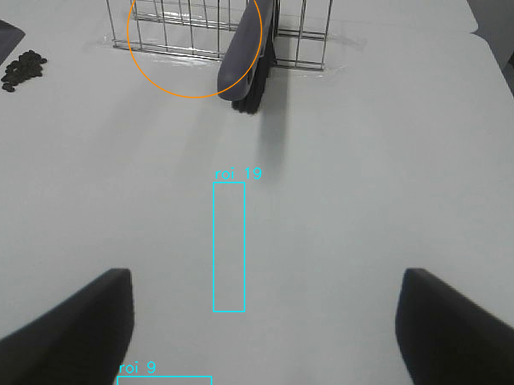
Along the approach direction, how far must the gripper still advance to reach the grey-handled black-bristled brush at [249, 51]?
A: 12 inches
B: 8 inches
A: 12 inches

